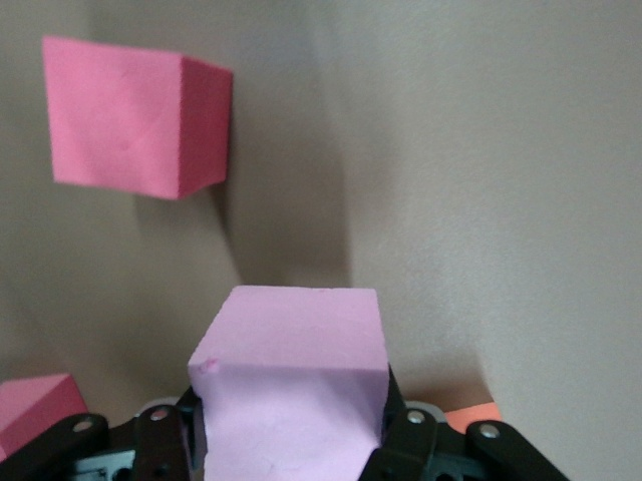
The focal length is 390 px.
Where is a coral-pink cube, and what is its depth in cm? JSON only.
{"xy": [130, 115], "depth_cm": 16.1}
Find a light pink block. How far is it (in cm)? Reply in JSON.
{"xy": [297, 391], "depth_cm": 11.8}
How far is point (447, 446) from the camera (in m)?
0.108
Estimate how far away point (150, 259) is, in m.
0.248
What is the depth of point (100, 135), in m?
0.165
